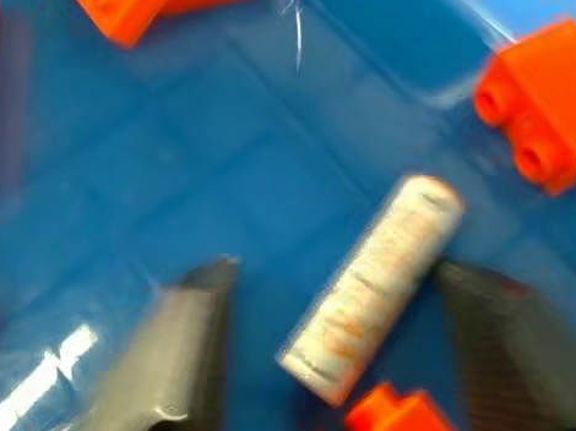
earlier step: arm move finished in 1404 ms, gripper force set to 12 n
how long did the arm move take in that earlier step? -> 1404 ms
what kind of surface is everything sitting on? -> it's a shiny blue surface with faint lines across it.
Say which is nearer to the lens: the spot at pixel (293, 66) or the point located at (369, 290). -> point located at (369, 290)
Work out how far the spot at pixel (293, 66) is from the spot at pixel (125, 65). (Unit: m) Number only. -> 0.043
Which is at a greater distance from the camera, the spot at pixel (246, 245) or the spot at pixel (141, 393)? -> spot at pixel (246, 245)
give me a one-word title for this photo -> gripping
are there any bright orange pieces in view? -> yes, there are
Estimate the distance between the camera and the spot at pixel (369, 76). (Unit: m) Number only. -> 0.124
